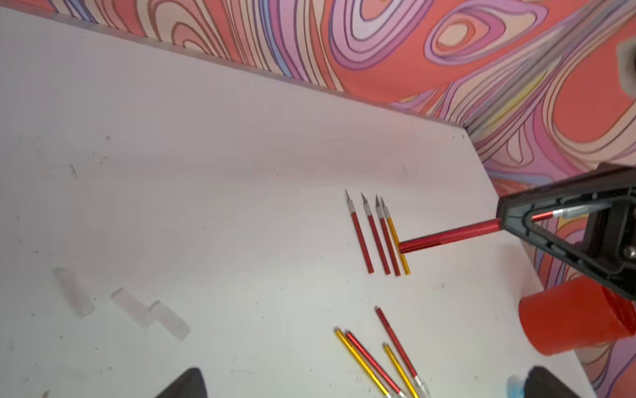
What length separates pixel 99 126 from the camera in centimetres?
41.5

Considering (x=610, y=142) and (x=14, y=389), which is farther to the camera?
(x=610, y=142)

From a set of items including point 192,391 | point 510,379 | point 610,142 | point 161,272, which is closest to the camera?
point 192,391

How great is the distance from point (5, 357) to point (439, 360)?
0.455 metres

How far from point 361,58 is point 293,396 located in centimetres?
55.8

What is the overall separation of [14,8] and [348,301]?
524 mm

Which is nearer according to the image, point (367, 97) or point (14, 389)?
point (14, 389)

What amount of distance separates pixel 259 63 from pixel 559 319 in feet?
2.216

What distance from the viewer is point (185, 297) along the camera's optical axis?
1.180ft

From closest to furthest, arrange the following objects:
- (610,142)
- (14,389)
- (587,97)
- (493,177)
(14,389)
(610,142)
(587,97)
(493,177)

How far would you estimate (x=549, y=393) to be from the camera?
3.00 inches

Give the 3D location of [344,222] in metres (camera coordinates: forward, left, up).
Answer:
(0.503, -0.045, -0.033)

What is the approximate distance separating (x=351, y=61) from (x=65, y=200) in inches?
19.62

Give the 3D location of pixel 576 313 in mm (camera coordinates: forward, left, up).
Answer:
(487, -430, -179)

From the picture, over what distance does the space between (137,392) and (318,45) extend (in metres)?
0.540

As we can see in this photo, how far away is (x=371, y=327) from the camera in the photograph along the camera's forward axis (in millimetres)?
432

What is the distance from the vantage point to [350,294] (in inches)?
17.47

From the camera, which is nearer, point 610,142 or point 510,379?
point 510,379

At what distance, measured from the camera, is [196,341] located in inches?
13.50

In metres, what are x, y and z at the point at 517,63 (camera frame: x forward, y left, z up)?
(0.739, -0.488, 0.310)

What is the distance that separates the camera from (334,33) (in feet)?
1.954

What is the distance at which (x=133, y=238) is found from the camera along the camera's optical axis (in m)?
0.369

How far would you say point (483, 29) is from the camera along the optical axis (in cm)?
64.9
